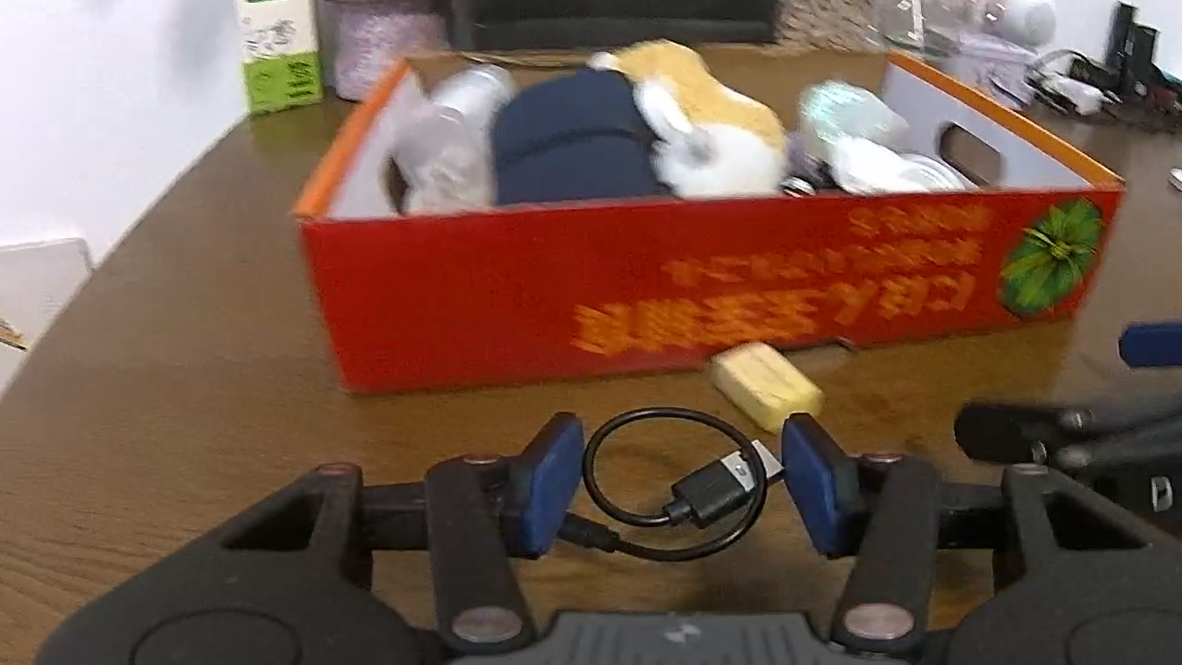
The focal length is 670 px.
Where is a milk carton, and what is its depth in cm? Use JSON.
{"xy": [280, 67], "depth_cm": 49.7}
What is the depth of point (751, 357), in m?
0.231
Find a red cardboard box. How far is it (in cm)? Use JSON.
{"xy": [579, 289], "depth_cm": 21.0}
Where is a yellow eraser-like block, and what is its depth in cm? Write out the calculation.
Position in the image: (758, 378)
Edge pixels: (742, 411), (787, 360)
Size in pixels = √((787 - 742)² + (411 - 360)²) = 68 px
True size ≈ 2.4 cm
Distance from the camera = focal length · true size / size in pixels = 670 · 2.4 / 68 = 23.6 cm
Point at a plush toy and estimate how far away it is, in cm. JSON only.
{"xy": [723, 143], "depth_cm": 28.4}
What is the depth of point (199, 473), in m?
0.175
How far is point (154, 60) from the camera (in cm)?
53.2
